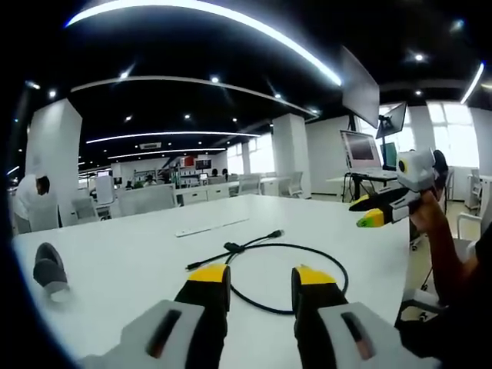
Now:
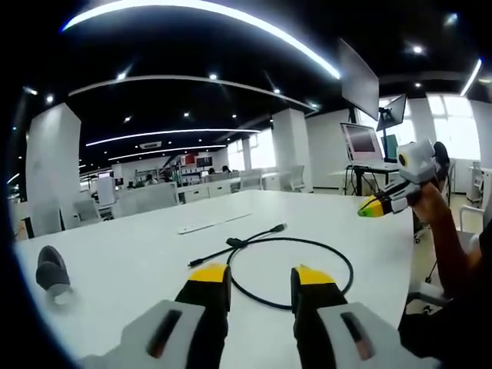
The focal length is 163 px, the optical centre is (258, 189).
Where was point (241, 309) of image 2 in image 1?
[239, 313]
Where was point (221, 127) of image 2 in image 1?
[221, 130]
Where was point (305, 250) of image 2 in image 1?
[302, 257]
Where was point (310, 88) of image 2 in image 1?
[310, 94]
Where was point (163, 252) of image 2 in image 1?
[161, 254]
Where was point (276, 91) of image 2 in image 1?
[277, 95]
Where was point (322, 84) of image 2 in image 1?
[323, 90]
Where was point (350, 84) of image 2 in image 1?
[351, 91]
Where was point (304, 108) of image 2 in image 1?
[305, 114]
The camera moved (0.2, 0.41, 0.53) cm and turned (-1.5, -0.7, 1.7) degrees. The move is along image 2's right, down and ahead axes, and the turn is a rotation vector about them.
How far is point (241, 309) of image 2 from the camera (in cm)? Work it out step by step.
In image 1: (239, 313)
Lens distortion: too large to triangulate
Depth by eye ≈ 18.7 cm
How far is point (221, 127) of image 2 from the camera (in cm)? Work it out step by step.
In image 1: (221, 130)
Lens distortion: small
Without the rotation = (221, 130) rotated by (1.5, 0.7, -1.7) degrees = (221, 126)
Shift in y = 126 - 127 = -1 px, too small to triangulate
Depth by eye ≈ 603.9 cm
